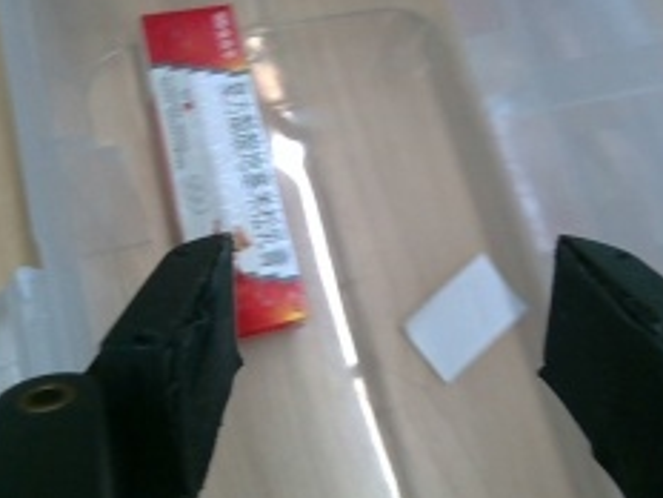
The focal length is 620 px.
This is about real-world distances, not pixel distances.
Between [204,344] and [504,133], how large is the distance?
10.01 inches

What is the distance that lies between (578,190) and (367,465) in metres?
0.166

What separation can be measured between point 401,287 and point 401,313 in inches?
0.45

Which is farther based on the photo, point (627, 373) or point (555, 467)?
point (555, 467)

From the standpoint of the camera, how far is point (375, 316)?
26.9 centimetres

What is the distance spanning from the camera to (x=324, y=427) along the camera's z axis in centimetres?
25.4

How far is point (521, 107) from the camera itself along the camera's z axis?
0.311 m

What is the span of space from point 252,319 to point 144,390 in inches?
6.41

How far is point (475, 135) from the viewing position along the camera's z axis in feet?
0.990

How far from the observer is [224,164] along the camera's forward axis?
249mm

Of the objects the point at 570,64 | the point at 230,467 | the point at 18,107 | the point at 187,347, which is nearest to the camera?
the point at 187,347

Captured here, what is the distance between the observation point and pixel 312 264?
0.890ft

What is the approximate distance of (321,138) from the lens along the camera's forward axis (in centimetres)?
28.8

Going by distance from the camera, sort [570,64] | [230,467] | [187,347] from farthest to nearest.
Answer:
1. [570,64]
2. [230,467]
3. [187,347]

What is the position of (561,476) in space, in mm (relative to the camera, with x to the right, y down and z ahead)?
(98, 97, 264)

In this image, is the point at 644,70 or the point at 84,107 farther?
the point at 644,70

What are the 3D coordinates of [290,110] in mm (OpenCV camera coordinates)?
(-19, -65, 289)

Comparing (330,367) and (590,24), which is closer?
(330,367)

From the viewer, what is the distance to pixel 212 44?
26.2 cm

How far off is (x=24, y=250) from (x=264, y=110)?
0.390ft

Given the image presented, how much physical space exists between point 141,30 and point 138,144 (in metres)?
0.048

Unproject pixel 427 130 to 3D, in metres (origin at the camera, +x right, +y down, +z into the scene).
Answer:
(0.046, -0.057, 0.298)

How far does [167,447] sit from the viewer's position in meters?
0.074
